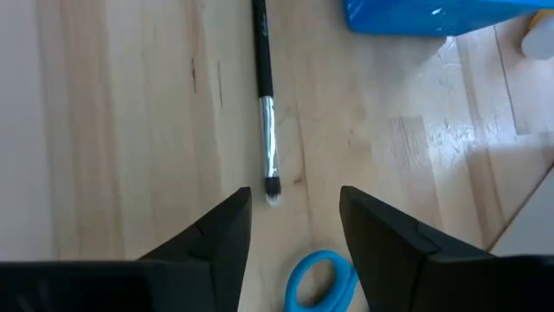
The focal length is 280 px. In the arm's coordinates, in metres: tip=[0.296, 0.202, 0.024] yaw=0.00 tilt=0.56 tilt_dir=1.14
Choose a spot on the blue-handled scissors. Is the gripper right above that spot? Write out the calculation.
Blue-handled scissors: at (343, 285)
Spot straight below the gripper: (279, 200)
Offset right in the picture ≈ 0.034 m
Offset up in the picture ≈ -0.043 m
Picture right, in the arm's axes = (cos(yaw), sin(yaw)) = (cos(0.00), sin(0.00)) = (1.000, 0.000)
Picture up, in the arm's axes = (-sin(yaw), cos(yaw)) = (0.000, 1.000)
Move = offset right × picture right + offset up × picture up = 0.034 × (1.000, 0.000) + (-0.043) × (0.000, 1.000) = (0.034, -0.043) m
New position = tip + move = (0.296, 0.202) + (0.034, -0.043) = (0.330, 0.159) m
Length of the move = √(0.034² + (-0.043)²) = 0.055 m
Lined up (within 0.02 m)? 0.055 ≥ 0.02, so no
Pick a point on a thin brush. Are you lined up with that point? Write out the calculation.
Thin brush: at (272, 151)
Spot straight below the gripper: (279, 200)
Offset right in the picture ≈ -0.004 m
Offset up in the picture ≈ 0.025 m
Picture right, in the arm's axes = (cos(yaw), sin(yaw)) = (cos(0.00), sin(0.00)) = (1.000, 0.000)
Picture up, in the arm's axes = (-sin(yaw), cos(yaw)) = (0.000, 1.000)
Move = offset right × picture right + offset up × picture up = -0.004 × (1.000, 0.000) + 0.025 × (0.000, 1.000) = (-0.004, 0.025) m
New position = tip + move = (0.296, 0.202) + (-0.004, 0.025) = (0.292, 0.227) m
Length of the move = √((-0.004)² + 0.025²) = 0.025 m
Lined up (within 0.02 m)? 0.025 ≥ 0.02, so no
